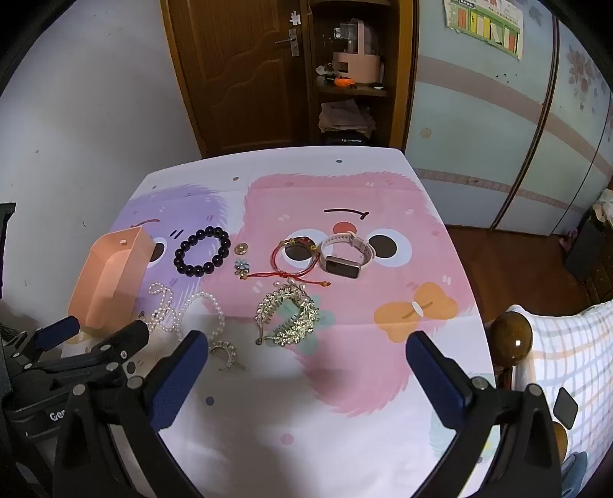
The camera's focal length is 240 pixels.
Operator: From this vantage point, how far off is the wooden door at (237, 72)? Reply in plain English.
Robot: Roughly 41.6 inches from the viewpoint.
Operator: Need the closer of pixel (357, 184) and pixel (322, 87) to the camera. Reply in plain English.
Robot: I'd say pixel (357, 184).
Operator: Pixel (192, 141): more than 40 inches from the lens or not? (Y/N)
Robot: Y
